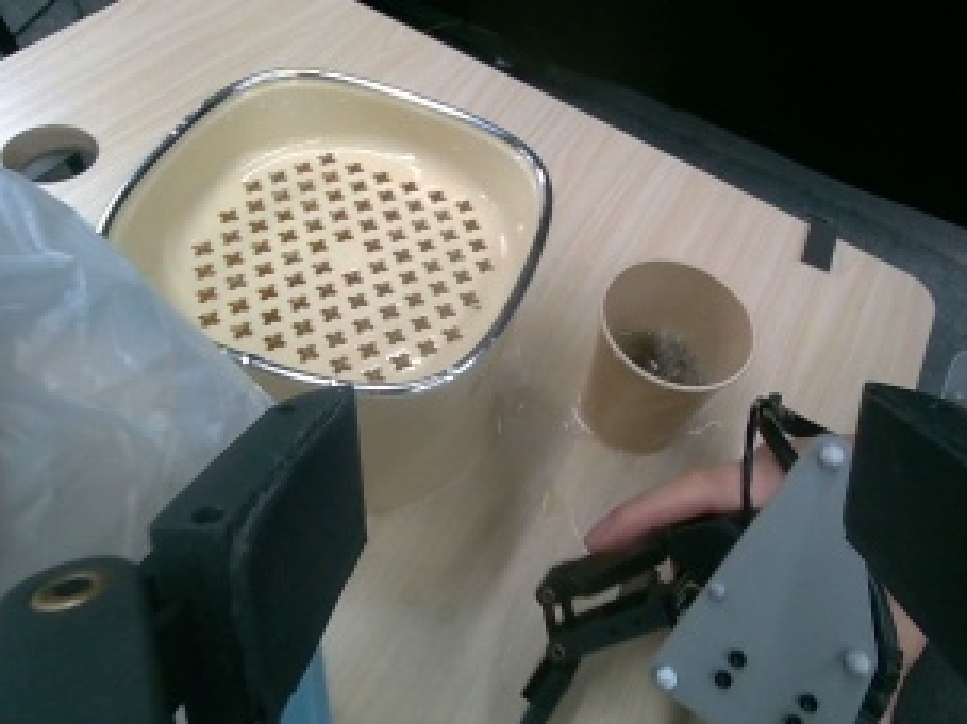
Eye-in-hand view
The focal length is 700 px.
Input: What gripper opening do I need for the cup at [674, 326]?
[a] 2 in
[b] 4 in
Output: b
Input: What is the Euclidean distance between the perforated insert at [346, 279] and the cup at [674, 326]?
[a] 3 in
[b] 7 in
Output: b
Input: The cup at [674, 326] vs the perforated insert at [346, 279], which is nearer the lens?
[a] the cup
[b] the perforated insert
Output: b
